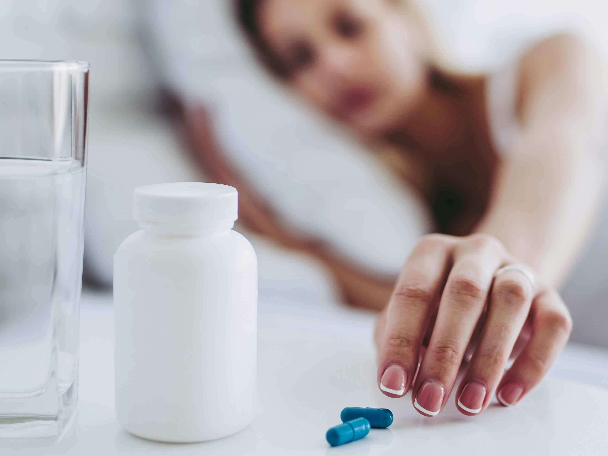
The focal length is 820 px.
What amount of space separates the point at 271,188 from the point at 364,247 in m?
0.15

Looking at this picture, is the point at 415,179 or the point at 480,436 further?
the point at 415,179

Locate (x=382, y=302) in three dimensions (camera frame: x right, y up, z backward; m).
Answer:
(0.10, -0.09, -1.02)

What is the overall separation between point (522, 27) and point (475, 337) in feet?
4.49

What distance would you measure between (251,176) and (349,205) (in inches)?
5.6

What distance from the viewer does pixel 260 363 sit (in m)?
0.55

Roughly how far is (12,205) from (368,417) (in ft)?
0.68

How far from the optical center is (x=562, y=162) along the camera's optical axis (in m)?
1.04

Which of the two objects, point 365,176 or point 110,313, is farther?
point 365,176

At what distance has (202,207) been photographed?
0.38 meters

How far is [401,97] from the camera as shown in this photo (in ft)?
3.98

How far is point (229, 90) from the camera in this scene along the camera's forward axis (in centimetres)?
115

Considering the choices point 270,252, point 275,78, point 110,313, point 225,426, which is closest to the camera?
point 225,426

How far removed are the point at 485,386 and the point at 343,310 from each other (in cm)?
51

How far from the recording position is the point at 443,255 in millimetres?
531

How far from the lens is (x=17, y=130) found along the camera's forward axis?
397 mm

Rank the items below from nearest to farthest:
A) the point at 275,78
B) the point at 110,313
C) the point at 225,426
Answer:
the point at 225,426 → the point at 110,313 → the point at 275,78

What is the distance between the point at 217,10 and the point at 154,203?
2.94ft

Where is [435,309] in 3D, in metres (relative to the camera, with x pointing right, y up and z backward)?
(0.08, -0.05, -0.50)

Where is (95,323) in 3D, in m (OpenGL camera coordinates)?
(-0.16, -0.07, -0.64)

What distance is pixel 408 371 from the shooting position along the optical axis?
1.53 feet

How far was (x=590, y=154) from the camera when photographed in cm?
110

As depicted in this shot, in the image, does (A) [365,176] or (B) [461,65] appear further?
(B) [461,65]
